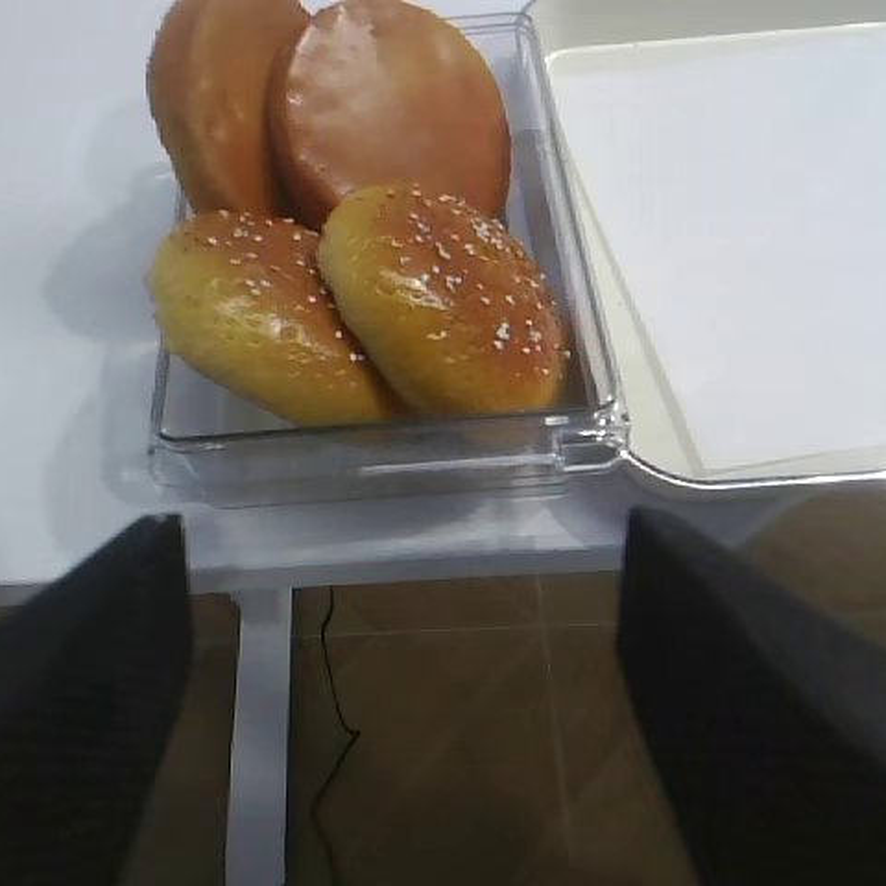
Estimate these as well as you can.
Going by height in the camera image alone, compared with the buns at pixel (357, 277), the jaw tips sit lower.
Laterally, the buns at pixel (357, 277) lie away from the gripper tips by 9 mm left.
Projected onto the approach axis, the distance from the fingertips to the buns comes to 140 mm.
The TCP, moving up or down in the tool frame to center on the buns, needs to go 12 mm up.
